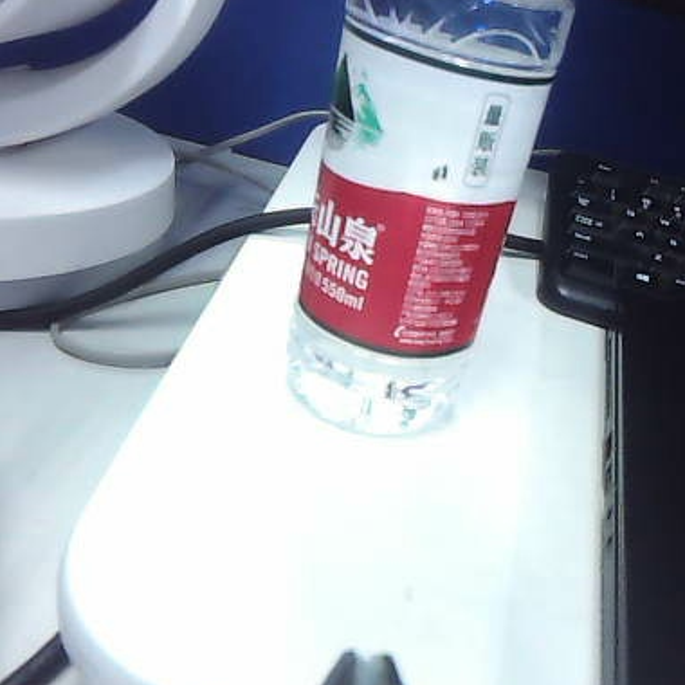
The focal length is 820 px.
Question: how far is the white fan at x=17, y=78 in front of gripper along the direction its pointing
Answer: about 13.2 inches

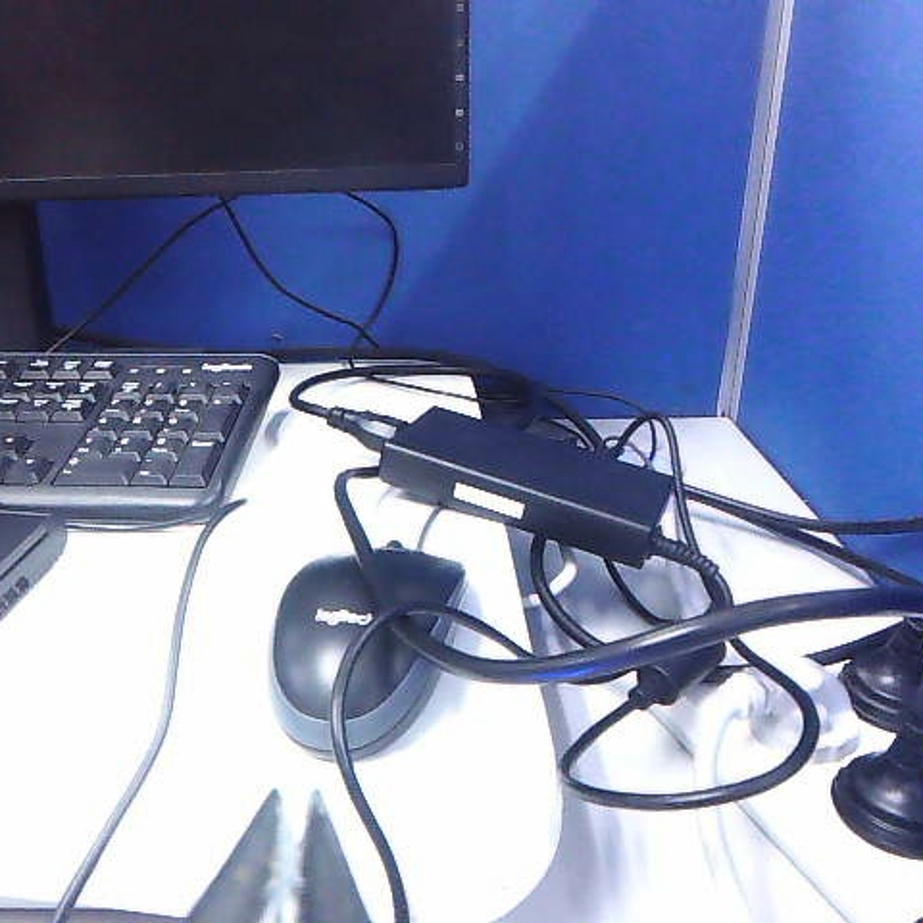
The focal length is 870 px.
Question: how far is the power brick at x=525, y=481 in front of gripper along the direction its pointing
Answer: about 11.0 inches

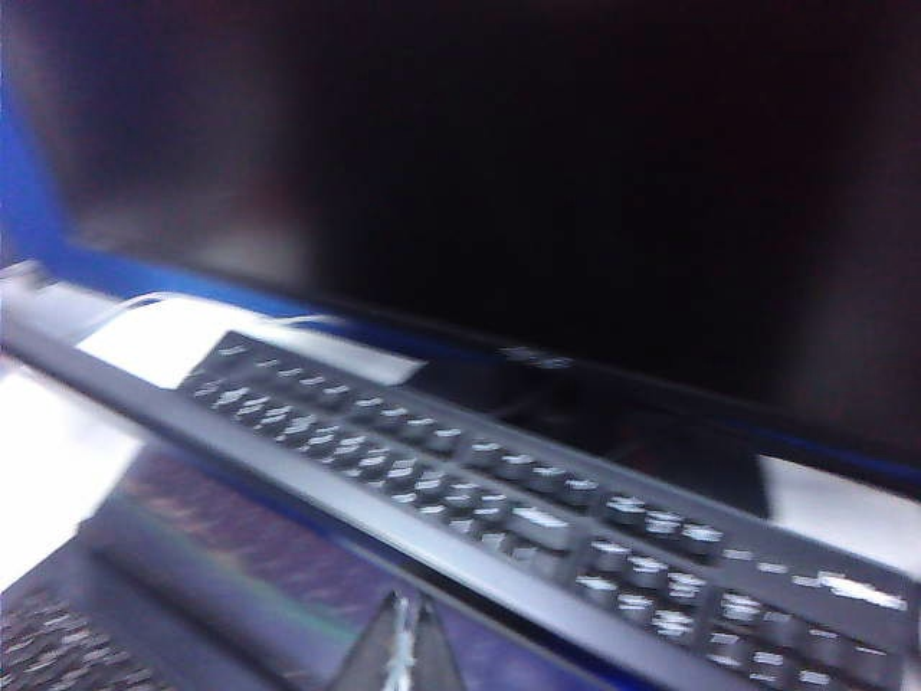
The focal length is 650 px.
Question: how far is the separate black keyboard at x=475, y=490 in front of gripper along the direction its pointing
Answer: about 8.3 inches

